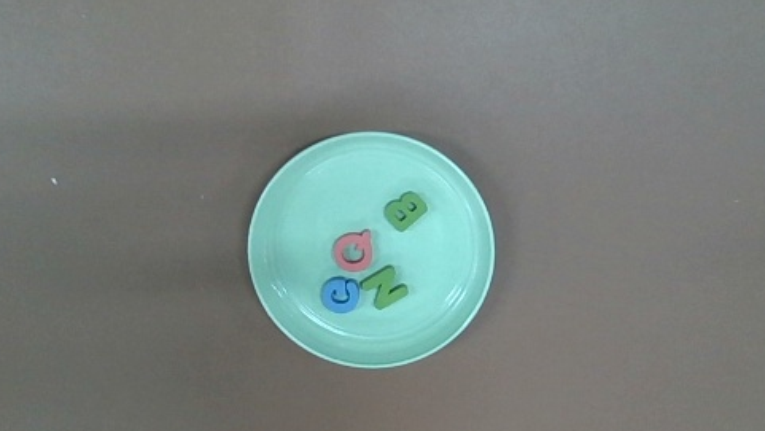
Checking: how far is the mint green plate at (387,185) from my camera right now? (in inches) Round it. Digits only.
20

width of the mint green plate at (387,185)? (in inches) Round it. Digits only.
8

